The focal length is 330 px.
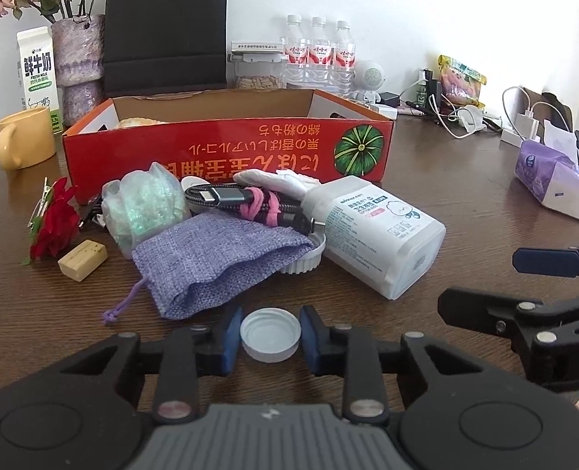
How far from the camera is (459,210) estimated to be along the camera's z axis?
318 millimetres

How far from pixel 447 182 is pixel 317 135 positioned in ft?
0.65

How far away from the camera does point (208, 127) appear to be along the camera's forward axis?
269 millimetres

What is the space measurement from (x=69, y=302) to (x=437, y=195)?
365 mm

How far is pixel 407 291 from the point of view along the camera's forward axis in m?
0.20

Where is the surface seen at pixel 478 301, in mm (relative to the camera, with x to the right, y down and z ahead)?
(82, 28, 123)

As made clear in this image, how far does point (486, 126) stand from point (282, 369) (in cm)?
92.0

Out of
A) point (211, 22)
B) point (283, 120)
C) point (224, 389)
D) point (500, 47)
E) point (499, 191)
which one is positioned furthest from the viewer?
point (500, 47)

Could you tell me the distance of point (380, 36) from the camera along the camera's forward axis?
0.74 m

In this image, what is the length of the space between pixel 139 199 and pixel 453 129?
0.77 m

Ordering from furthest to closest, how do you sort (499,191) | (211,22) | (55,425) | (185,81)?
(185,81)
(211,22)
(499,191)
(55,425)

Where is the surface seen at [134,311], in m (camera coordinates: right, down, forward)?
(-0.089, 0.045, 0.171)

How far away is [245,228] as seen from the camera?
193mm

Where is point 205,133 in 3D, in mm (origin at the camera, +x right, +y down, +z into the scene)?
(-73, -89, 271)

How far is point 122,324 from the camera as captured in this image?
0.16 m

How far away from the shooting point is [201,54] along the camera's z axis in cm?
56.9

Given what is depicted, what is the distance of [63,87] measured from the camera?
20.49 inches

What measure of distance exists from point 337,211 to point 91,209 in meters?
0.20

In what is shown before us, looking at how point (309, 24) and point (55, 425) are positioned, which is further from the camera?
point (309, 24)

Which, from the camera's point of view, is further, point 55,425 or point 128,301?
point 128,301

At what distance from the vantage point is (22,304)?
0.16 m

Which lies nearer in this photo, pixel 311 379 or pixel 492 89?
pixel 311 379
